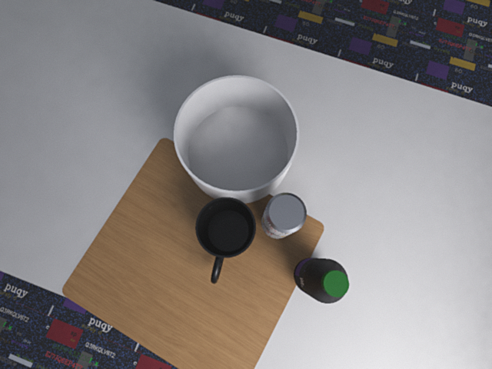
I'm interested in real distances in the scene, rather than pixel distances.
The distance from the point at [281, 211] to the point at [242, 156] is 0.18 meters.
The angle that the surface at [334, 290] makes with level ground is 0°.
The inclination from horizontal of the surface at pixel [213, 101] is 89°.
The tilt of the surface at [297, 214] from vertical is 90°.
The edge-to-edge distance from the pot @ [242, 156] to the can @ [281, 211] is 0.02 meters.
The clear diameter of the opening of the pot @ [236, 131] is 0.18 meters.
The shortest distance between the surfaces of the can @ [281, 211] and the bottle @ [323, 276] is 0.05 meters.
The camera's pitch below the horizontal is 77°.
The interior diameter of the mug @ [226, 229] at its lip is 0.08 meters.
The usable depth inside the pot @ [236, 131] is 0.09 meters.
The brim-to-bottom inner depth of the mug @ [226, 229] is 0.07 meters.
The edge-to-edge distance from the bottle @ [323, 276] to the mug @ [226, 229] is 0.08 meters.
